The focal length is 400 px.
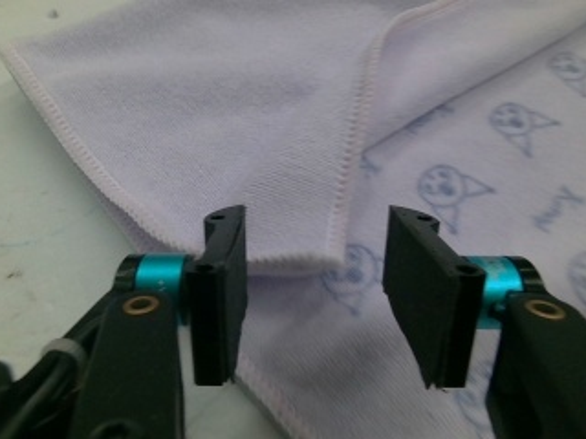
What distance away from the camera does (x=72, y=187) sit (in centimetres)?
14.8

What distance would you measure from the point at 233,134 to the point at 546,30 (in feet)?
0.548

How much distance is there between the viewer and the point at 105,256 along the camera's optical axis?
0.446 ft

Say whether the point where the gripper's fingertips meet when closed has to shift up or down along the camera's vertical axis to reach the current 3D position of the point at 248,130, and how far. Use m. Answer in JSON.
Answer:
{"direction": "up", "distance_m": 0.043}

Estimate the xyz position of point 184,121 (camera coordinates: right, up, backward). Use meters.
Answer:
(-0.044, 0.040, -0.160)

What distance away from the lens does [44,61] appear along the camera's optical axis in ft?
0.542

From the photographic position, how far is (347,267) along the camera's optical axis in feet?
0.459

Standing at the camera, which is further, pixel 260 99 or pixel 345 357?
pixel 260 99

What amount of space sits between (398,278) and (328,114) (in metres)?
0.078

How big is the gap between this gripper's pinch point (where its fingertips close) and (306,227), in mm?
7

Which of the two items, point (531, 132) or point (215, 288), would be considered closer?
point (215, 288)

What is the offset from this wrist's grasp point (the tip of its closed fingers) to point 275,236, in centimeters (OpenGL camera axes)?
(-1.1, 0.2, -0.4)

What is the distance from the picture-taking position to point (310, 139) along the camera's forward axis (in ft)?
0.465

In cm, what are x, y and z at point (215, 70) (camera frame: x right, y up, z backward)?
(-3.4, 6.4, -17.0)

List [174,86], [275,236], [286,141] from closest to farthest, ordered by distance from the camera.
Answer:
[275,236]
[286,141]
[174,86]

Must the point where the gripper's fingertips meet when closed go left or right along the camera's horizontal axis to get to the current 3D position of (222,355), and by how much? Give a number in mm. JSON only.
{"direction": "left", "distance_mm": 19}

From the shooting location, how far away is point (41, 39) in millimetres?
168

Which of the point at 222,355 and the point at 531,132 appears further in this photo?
the point at 531,132

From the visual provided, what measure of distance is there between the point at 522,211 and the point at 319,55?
0.107m

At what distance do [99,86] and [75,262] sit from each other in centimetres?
7.6

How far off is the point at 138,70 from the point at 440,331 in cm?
15.7

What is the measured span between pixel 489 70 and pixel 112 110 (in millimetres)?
169

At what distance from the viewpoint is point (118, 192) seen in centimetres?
12.9

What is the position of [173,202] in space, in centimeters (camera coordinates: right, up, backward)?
(-4.1, 0.6, -13.3)

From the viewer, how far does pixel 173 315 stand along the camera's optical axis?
6.7 cm

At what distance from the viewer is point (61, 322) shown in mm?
124

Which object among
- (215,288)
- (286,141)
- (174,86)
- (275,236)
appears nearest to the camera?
(215,288)
